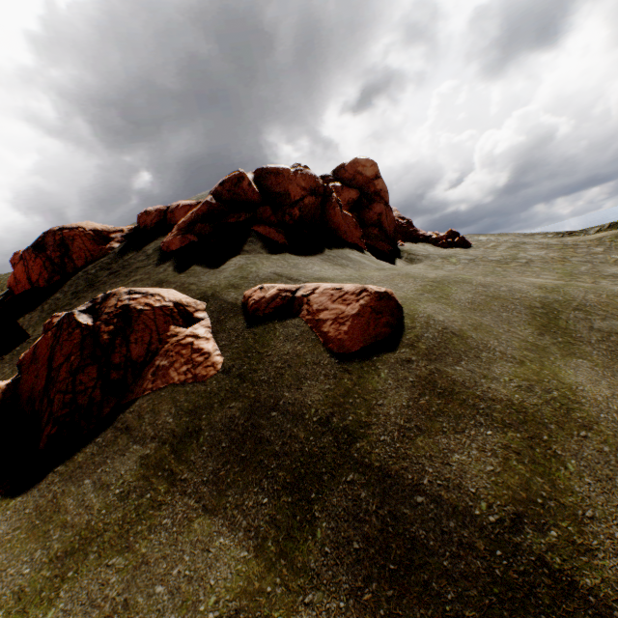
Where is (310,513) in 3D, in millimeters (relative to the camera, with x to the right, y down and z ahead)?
(24, 3403, 5148)

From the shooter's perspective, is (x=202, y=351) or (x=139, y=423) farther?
(x=202, y=351)

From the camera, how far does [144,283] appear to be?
13.7 metres

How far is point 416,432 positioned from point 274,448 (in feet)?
9.11

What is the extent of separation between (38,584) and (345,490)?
17.4ft

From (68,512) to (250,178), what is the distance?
16580 mm

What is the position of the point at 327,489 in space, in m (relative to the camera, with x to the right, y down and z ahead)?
(0.33, 3.12, 5.35)

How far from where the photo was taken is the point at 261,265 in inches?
505

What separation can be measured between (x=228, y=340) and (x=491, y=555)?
289 inches

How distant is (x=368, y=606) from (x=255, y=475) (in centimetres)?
266

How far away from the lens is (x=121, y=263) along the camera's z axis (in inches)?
662

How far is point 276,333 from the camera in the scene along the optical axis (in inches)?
348

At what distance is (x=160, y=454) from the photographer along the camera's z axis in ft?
22.1

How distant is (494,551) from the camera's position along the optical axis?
4.25 metres

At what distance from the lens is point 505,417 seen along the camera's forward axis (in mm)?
5898

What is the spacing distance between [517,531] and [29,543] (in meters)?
8.40

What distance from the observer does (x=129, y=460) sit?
684 centimetres

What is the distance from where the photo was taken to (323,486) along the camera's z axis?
541 cm

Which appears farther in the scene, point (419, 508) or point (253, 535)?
point (253, 535)

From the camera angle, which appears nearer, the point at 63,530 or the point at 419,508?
the point at 419,508

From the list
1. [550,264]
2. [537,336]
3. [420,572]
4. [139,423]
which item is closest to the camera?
[420,572]

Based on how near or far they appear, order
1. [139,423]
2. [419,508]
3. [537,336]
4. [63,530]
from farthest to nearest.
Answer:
[537,336] → [139,423] → [63,530] → [419,508]

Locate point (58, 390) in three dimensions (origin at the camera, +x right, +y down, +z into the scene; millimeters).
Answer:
(-6823, 2222, 8414)
